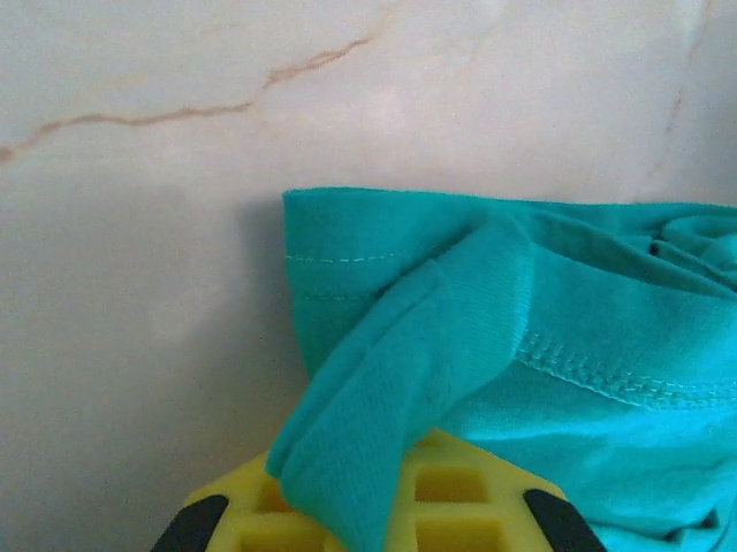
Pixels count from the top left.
<question>Give the range difference of the surface at (x=661, y=151) relative to the surface at (x=27, y=276). [centimeters] Number only.</question>
<answer>8.3</answer>
<question>Quick one: the surface at (x=472, y=94) or the surface at (x=355, y=222), which is farther out from the camera?</question>
<answer>surface at (x=472, y=94)</answer>
<question>Between the surface at (x=59, y=331) and the surface at (x=472, y=94), what's the distance, in centimeters? Number only.</question>
<answer>9.7</answer>
<question>In this image, is the surface at (x=541, y=259) over 5 cm away from the camera?</question>
<answer>yep</answer>
<question>The surface at (x=59, y=331) — depth, in centimeters? Number only.</question>
<answer>6.9</answer>
